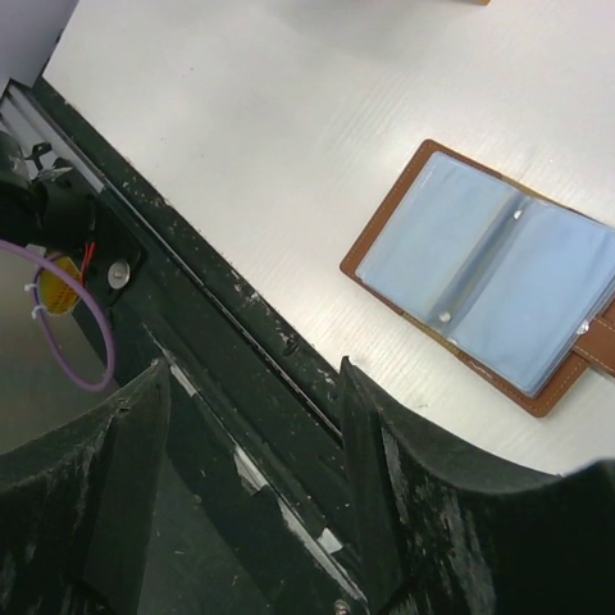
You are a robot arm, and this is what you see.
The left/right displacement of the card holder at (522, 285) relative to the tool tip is 145 mm to the right.
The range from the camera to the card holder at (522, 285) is 277 mm.
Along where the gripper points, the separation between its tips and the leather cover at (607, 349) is 63 mm.
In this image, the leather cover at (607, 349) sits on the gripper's right.
